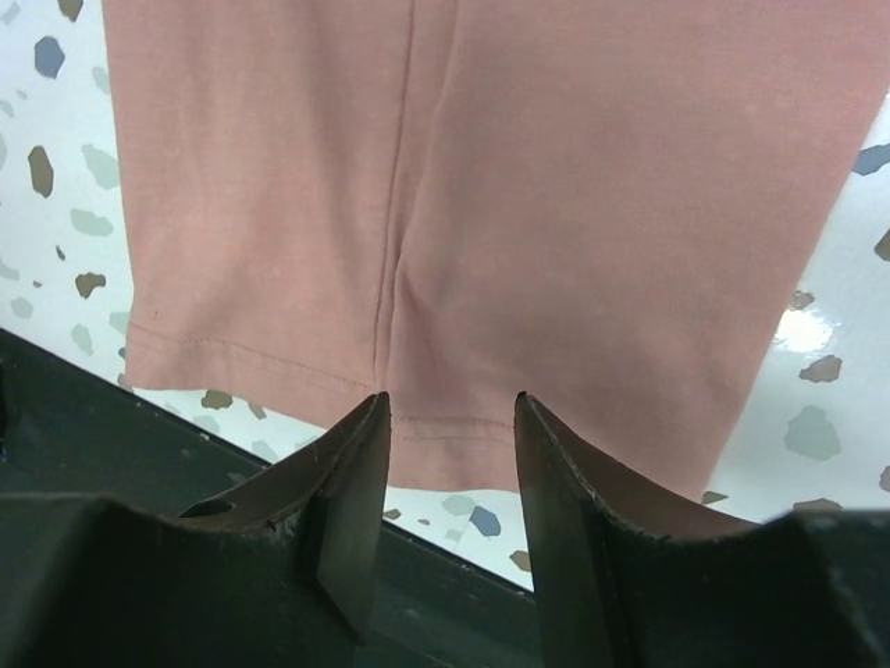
The separation between the fingertips and the pink fabric at <447, 205> measures seven centimetres.
